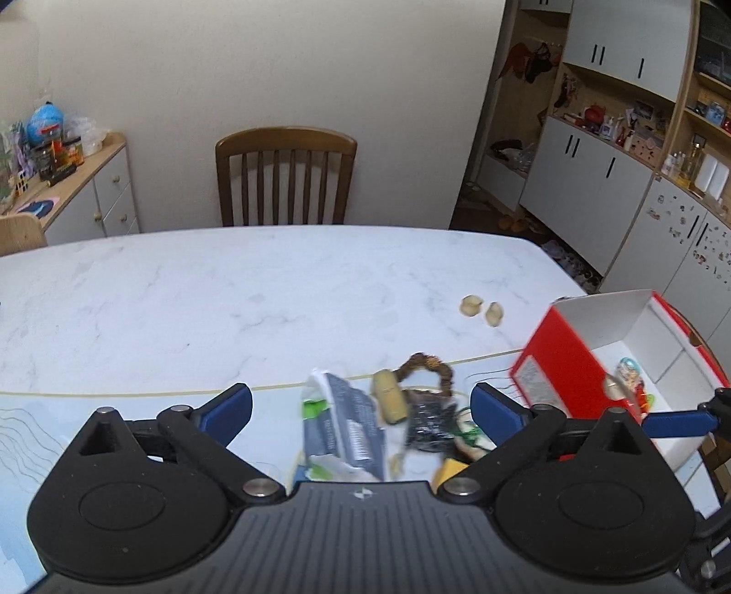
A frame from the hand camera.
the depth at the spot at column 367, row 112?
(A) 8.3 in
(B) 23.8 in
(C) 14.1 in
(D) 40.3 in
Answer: D
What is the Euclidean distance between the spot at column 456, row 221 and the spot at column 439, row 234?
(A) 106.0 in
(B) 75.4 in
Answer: B
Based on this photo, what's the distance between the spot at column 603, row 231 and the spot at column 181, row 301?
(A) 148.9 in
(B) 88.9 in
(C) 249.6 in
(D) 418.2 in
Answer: B
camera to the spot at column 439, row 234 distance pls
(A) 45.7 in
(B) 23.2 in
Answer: B
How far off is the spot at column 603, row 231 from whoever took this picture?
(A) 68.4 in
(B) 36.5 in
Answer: A
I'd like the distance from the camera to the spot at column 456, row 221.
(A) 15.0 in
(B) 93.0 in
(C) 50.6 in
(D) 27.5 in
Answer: B
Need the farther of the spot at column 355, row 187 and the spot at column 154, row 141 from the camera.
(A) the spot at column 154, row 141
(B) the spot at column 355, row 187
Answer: B
